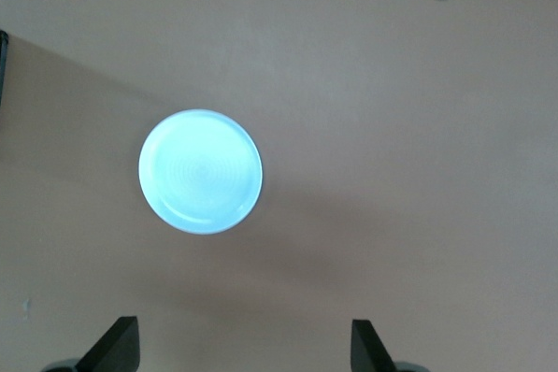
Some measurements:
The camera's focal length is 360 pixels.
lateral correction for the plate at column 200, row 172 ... Left.
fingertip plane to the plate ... 40.2cm.
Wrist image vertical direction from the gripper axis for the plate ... Up.
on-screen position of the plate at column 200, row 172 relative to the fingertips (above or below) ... Above.
